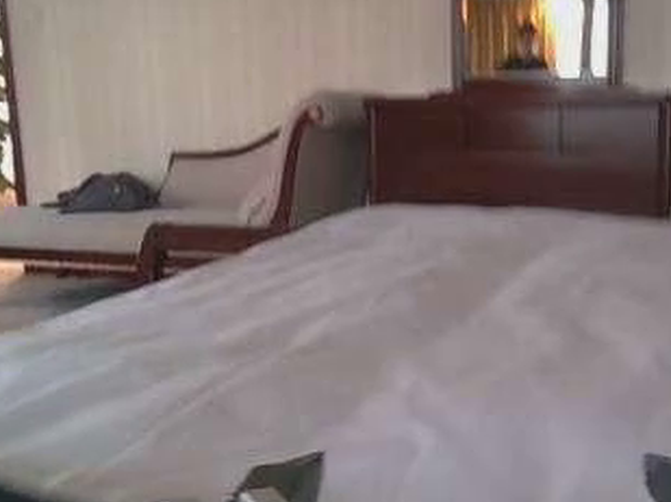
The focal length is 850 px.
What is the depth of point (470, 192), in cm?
324.1
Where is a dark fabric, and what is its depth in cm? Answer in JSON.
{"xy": [120, 190], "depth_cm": 389.0}
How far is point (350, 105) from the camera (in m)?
3.212
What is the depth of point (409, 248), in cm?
123.3
